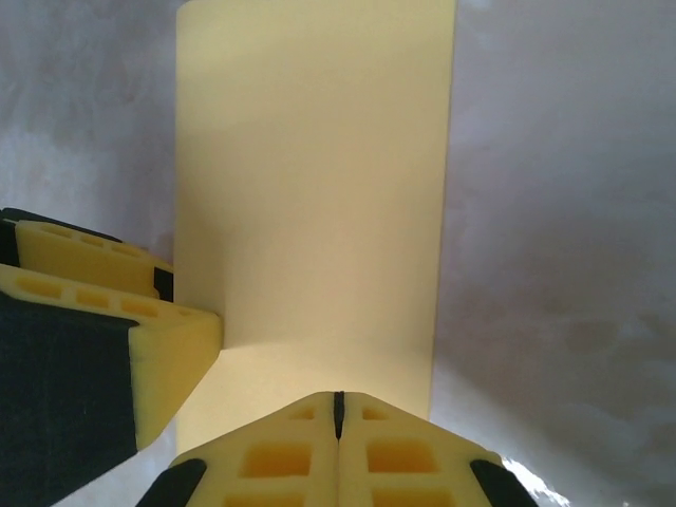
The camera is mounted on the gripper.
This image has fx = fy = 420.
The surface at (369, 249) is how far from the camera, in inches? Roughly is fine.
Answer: Around 5 in.
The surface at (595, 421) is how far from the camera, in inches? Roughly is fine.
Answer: Around 3 in.
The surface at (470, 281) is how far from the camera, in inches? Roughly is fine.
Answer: Around 4 in.
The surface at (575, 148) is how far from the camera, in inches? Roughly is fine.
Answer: Around 3 in.
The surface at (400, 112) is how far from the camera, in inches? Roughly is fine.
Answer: Around 4 in.
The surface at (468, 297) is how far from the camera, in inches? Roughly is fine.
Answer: Around 4 in.
